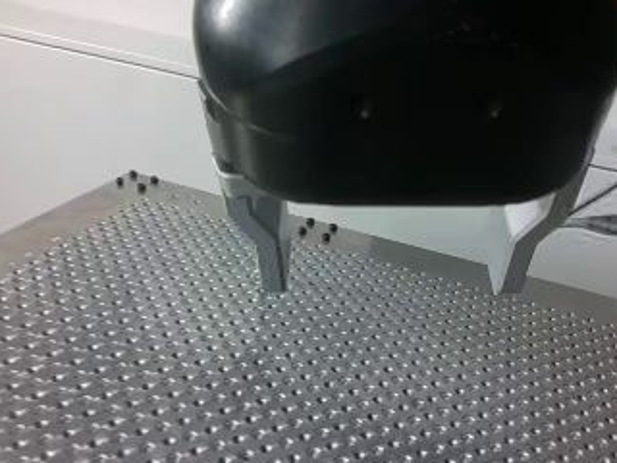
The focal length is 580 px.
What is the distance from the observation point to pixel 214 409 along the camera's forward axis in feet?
1.37

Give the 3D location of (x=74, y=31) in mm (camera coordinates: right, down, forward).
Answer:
(-483, -413, 1268)

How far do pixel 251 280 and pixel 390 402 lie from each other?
0.20 m

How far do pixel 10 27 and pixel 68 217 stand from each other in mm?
858

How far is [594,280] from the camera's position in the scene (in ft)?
3.21

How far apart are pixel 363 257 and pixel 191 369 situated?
26.3 cm

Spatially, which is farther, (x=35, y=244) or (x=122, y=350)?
(x=35, y=244)

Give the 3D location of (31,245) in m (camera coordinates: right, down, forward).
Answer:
(-0.266, 0.014, 0.587)

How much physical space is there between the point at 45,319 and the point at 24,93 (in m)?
1.02

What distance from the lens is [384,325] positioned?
0.54 metres

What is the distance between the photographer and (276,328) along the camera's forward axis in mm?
514

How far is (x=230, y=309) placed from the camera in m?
0.53

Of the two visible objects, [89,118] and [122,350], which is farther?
[89,118]

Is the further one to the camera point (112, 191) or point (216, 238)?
point (112, 191)

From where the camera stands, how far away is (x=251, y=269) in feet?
1.97

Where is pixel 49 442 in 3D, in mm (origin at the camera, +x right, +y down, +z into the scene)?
(-162, 133, 377)

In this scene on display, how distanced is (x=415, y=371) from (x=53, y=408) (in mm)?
271

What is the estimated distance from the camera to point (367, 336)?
52.0 centimetres

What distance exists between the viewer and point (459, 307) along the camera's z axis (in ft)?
1.91

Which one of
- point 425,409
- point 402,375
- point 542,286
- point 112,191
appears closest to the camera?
point 425,409

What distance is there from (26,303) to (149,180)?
29.7 centimetres

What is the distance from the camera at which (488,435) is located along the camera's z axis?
1.393ft

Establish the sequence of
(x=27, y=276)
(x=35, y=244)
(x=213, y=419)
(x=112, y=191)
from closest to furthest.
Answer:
(x=213, y=419), (x=27, y=276), (x=35, y=244), (x=112, y=191)
